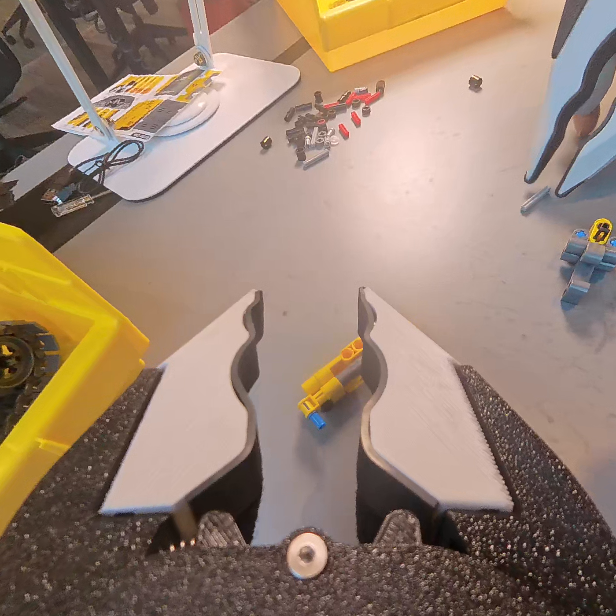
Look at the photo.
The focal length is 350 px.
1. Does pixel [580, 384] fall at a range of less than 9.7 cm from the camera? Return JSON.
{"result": false}
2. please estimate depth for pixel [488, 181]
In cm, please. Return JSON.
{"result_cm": 24.6}
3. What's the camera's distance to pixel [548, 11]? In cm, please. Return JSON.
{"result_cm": 34.9}
